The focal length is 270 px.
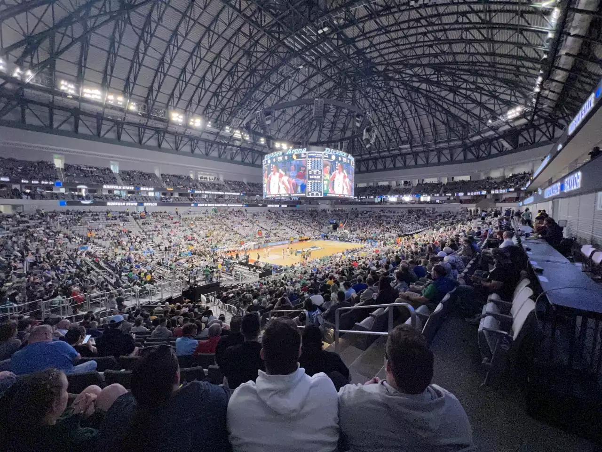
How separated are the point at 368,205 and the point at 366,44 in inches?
1461

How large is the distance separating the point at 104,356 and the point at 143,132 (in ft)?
139

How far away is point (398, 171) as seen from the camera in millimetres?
57875

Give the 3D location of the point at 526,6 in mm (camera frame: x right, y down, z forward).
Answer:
(11669, -11329, 13695)

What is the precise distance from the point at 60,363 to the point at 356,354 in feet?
13.7

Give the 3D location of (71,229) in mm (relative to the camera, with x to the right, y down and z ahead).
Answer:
(-24934, 332, 28844)

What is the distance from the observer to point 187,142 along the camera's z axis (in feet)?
145

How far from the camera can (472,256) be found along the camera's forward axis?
8.73m

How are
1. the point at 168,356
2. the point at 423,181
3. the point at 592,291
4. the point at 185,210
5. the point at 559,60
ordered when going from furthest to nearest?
the point at 423,181
the point at 185,210
the point at 559,60
the point at 592,291
the point at 168,356

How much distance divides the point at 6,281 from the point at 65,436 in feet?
59.0

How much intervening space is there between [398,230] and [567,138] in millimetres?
35497

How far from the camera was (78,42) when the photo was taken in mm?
22562

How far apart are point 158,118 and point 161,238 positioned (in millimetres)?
14818

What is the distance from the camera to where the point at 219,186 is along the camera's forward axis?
164 ft

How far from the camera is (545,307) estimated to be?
3.79 meters

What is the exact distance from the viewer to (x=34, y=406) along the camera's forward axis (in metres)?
1.49

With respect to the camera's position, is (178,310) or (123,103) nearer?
(178,310)

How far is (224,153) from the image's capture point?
5094 cm

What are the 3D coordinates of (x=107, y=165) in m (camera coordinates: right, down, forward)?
(-27.80, -8.68, 38.09)

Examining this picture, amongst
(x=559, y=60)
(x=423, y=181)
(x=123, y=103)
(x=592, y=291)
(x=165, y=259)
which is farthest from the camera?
(x=423, y=181)

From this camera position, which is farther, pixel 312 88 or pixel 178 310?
pixel 312 88

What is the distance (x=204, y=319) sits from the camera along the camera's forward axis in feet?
26.2

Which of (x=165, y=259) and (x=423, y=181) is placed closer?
(x=165, y=259)
